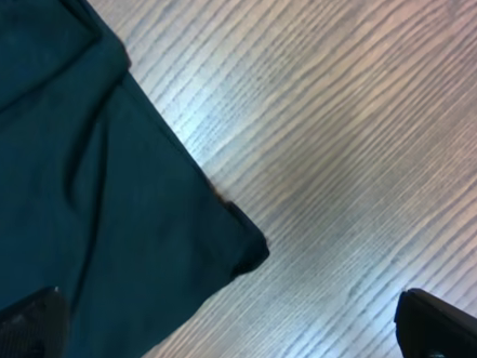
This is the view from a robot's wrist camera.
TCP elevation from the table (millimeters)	202
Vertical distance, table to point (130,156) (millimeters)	0
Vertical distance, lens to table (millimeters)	294
